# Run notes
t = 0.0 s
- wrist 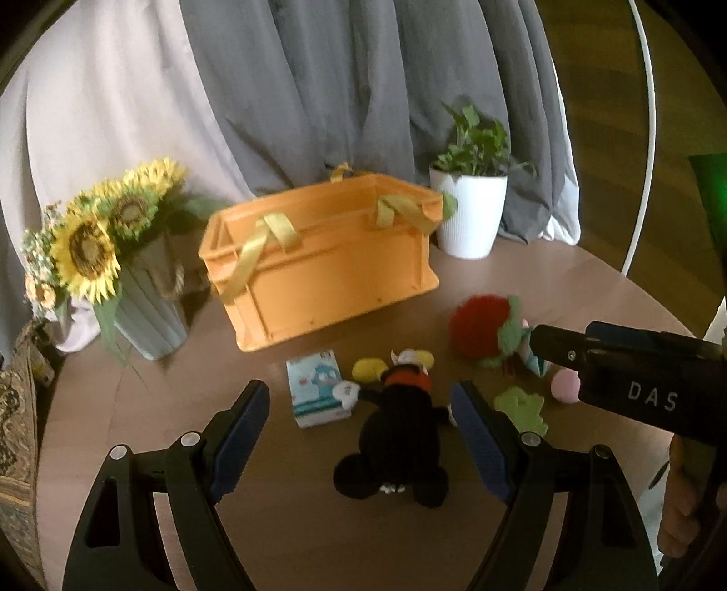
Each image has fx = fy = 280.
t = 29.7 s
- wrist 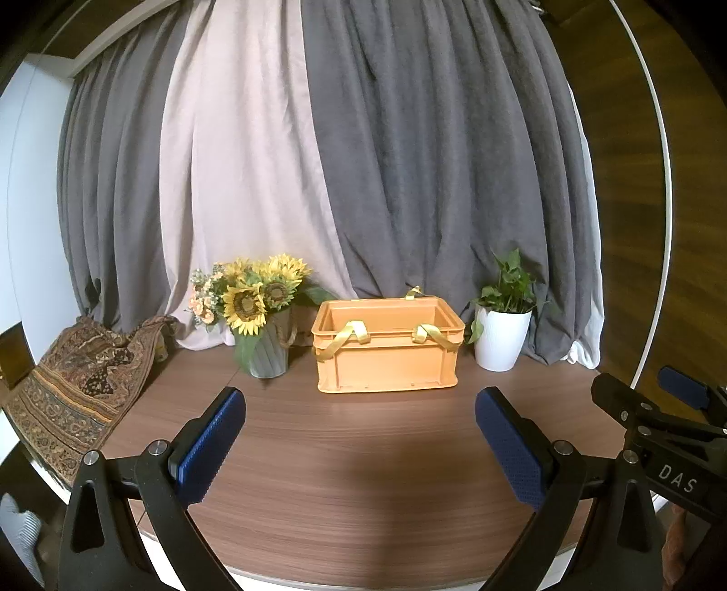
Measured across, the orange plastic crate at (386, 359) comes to 28.6 centimetres.
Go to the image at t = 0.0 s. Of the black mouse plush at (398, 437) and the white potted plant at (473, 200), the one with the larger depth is the white potted plant.
